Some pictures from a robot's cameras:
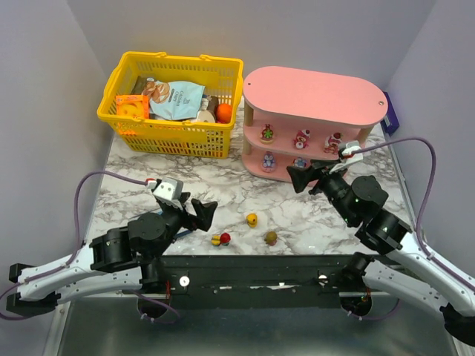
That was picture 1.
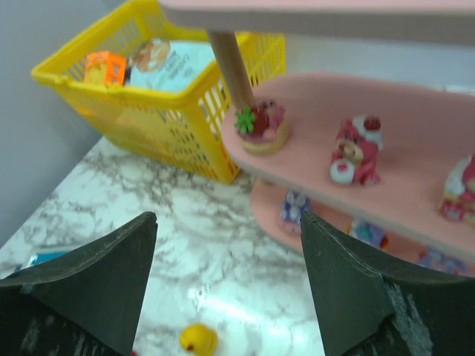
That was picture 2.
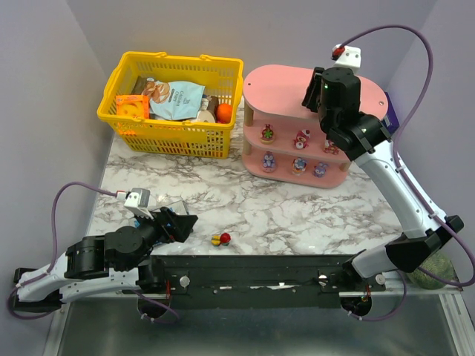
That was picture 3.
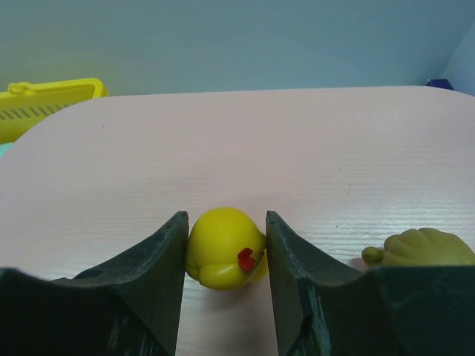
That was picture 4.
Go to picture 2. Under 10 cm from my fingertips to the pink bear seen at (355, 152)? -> no
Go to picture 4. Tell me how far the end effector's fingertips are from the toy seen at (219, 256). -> 3.5 cm
